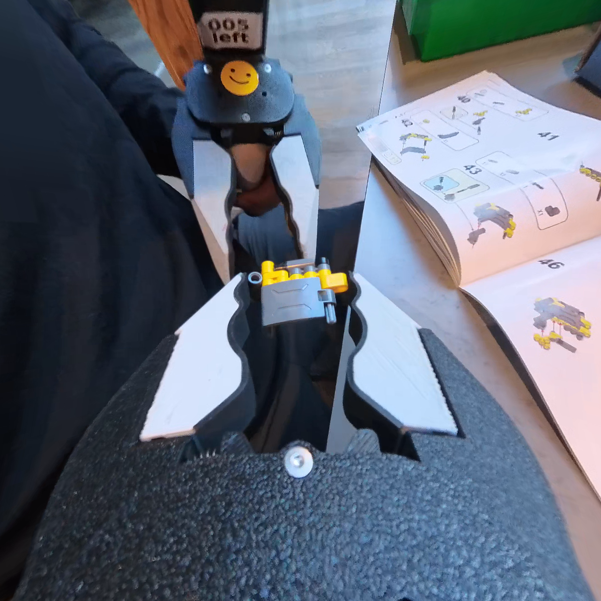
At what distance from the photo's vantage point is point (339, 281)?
0.441 ft

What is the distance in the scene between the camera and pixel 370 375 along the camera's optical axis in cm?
7.6

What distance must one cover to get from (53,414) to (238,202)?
0.623ft

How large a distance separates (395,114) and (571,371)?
24.3 centimetres

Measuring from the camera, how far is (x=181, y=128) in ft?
0.556

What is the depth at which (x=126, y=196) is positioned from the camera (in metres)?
0.187

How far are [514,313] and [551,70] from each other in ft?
0.807

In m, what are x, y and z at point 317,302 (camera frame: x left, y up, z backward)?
(-0.009, -0.001, -0.129)

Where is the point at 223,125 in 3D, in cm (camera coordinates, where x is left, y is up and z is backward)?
(5.3, 11.9, -17.1)

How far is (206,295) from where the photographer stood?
0.201 metres

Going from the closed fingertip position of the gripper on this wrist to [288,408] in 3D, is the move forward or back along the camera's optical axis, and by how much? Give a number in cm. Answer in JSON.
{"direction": "forward", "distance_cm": 12.7}

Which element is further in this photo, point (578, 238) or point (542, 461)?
point (578, 238)

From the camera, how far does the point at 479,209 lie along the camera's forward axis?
0.157 metres

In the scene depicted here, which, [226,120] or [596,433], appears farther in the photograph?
[226,120]

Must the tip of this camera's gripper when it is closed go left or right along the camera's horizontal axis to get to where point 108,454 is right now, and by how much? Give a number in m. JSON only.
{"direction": "left", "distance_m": 0.043}

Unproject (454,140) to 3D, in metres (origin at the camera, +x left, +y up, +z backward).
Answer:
(-0.122, 0.127, -0.200)

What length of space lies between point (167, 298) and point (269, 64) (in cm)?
18.2

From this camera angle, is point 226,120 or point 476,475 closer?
point 476,475

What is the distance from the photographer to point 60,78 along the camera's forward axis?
159 mm

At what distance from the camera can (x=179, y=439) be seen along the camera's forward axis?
0.195ft

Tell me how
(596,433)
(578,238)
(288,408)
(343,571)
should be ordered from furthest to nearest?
(288,408) → (578,238) → (596,433) → (343,571)

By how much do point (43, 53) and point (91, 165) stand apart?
0.210 feet

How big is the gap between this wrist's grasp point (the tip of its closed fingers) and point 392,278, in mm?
75

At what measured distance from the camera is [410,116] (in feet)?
0.757

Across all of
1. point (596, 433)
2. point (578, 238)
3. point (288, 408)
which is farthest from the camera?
point (288, 408)

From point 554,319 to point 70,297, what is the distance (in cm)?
26.9

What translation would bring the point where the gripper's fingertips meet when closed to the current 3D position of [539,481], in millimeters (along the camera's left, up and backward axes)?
(-50, -52, 100)
